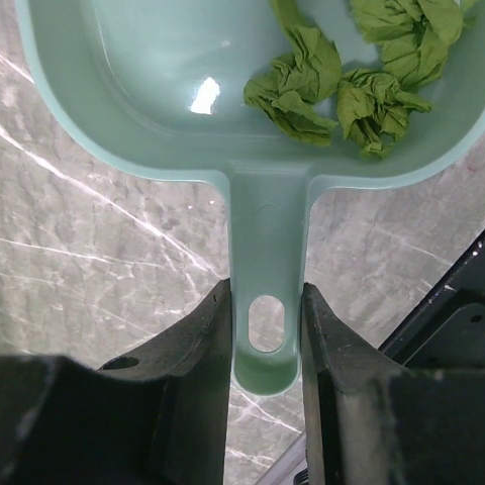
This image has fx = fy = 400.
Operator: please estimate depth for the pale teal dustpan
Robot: Approximately 14.1 cm.
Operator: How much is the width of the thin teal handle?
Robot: Approximately 2.4 cm.
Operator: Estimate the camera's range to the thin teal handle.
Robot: Approximately 12.6 cm.
